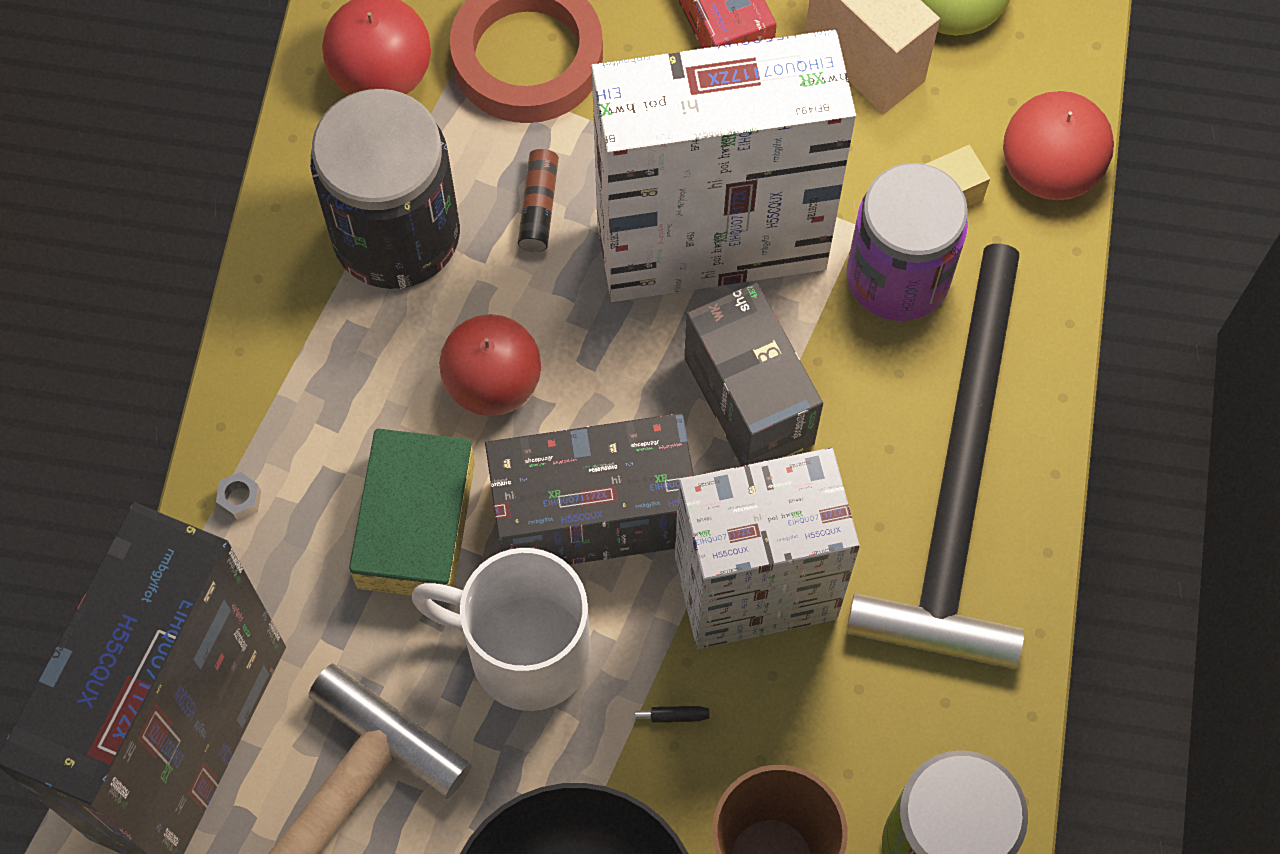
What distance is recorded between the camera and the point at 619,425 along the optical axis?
4.512 feet

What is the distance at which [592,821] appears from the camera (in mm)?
1334

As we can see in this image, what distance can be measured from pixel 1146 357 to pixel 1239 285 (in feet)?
0.469

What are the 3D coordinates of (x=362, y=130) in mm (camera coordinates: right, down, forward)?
(-178, -190, 1390)

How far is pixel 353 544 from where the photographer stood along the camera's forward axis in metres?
1.383

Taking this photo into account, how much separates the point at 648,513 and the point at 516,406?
134mm

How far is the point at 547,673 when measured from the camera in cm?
130.8

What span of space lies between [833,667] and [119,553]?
46.6 cm

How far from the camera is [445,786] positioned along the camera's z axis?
134.1 cm

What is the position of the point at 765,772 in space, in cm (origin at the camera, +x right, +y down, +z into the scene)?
(7.4, 20.4, 127.6)

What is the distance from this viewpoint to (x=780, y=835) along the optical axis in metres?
1.350

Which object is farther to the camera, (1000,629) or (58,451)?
(58,451)

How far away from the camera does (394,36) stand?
1489 millimetres

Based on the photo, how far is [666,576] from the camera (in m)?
1.416

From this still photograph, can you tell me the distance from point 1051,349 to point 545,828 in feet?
1.557

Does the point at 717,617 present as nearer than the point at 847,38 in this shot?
Yes

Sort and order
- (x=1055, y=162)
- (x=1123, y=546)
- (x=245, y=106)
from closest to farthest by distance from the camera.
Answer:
1. (x=1055, y=162)
2. (x=1123, y=546)
3. (x=245, y=106)

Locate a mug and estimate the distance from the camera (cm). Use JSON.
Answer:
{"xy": [519, 626], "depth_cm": 139.9}
